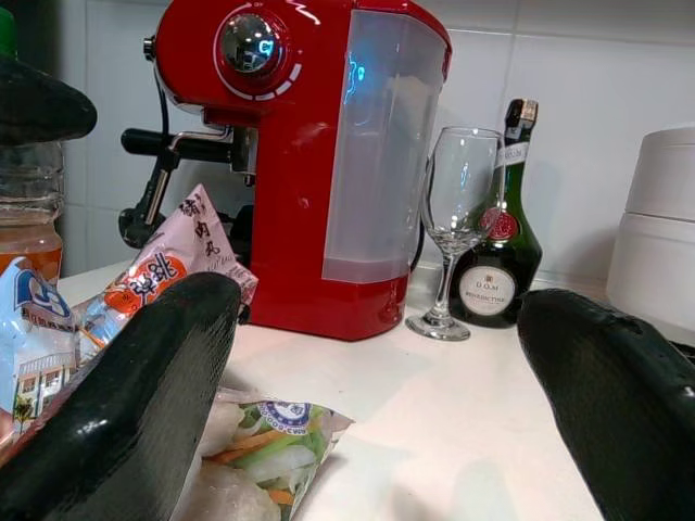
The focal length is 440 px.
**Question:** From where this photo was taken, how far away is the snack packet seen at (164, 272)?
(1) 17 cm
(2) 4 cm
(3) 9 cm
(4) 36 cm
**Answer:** (1)

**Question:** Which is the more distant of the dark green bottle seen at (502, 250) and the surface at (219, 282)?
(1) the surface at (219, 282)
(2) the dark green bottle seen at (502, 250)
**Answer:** (2)

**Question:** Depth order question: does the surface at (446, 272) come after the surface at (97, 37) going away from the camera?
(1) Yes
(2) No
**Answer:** (2)

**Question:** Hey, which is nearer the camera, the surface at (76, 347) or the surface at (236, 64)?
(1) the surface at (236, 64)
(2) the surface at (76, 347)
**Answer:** (2)

